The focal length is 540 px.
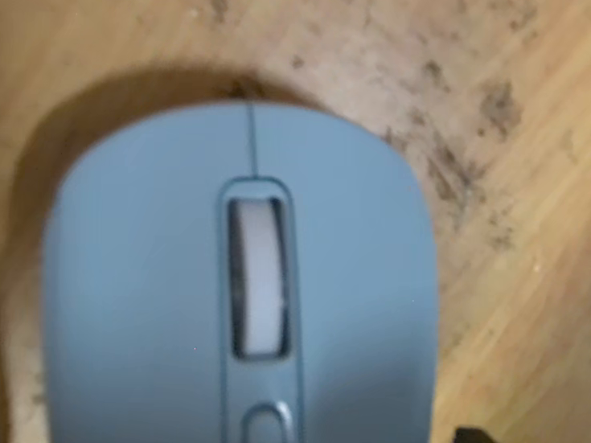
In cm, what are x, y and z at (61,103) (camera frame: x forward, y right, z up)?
(8.0, -3.8, 1.8)

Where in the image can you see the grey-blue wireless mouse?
[240,371]

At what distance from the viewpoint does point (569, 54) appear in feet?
0.33

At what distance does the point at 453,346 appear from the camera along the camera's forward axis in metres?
0.12

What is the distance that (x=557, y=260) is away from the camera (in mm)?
115

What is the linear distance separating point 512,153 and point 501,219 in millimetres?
12

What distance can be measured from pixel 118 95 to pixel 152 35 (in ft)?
0.03

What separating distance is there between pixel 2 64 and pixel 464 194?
0.272ft

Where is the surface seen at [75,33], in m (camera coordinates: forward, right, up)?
(0.078, -0.034, 0.027)

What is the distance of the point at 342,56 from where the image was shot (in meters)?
0.09

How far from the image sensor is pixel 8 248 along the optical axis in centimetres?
8.6

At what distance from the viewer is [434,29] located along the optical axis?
0.09 meters

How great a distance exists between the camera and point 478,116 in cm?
10.1

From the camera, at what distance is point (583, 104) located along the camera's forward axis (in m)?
0.10
